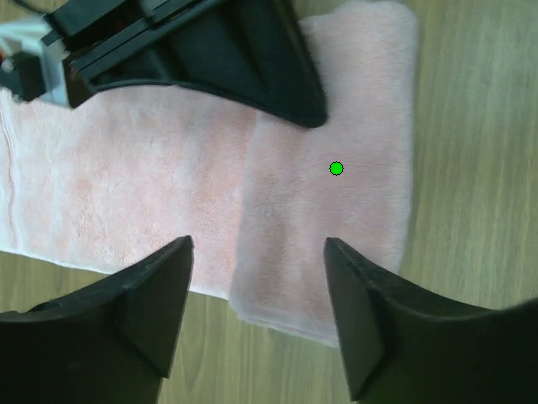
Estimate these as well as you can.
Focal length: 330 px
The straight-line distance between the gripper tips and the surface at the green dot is 7 centimeters.
